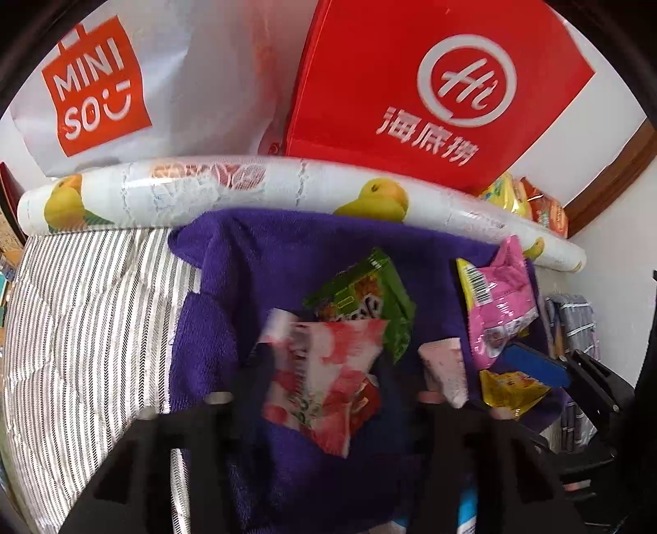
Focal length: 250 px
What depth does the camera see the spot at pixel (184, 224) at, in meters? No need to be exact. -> 0.16 m
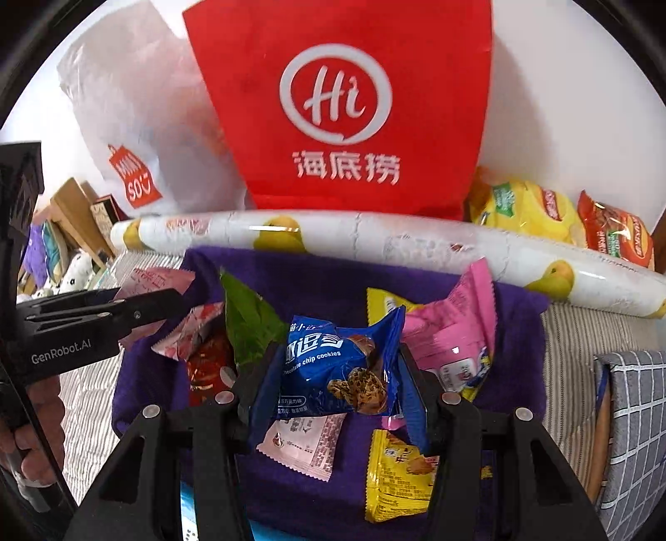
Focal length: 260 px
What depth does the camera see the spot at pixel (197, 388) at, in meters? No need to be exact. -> 0.17 m
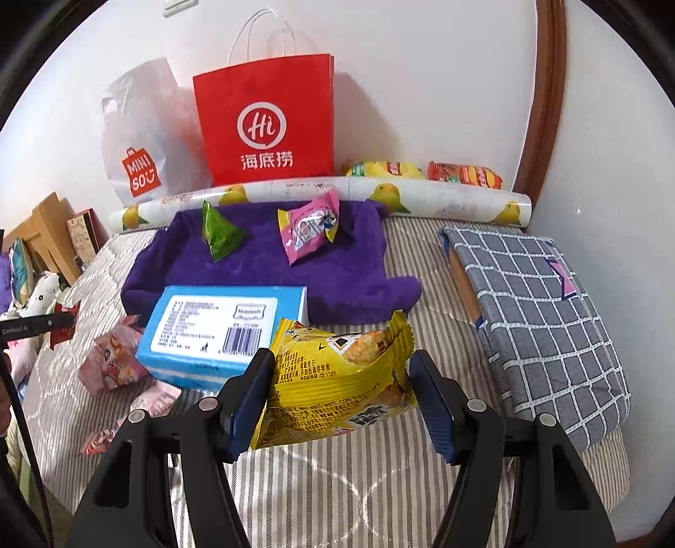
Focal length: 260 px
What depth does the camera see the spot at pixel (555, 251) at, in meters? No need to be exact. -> 0.32 m
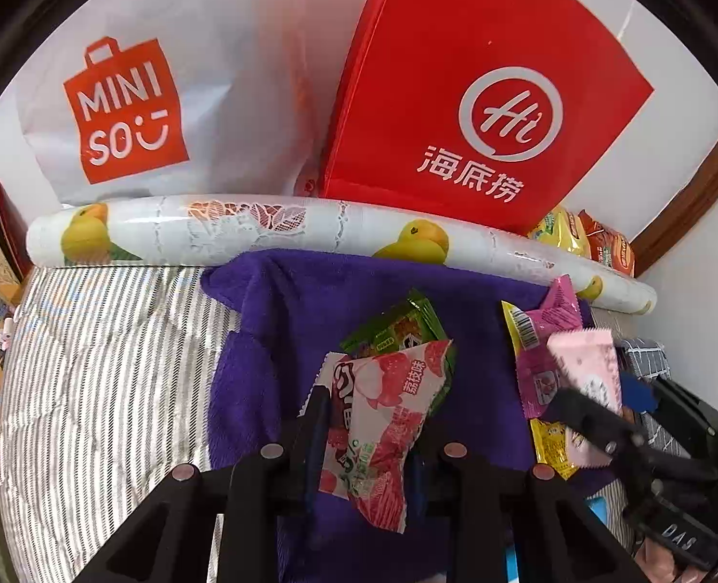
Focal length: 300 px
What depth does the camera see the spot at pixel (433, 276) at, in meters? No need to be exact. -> 0.22 m
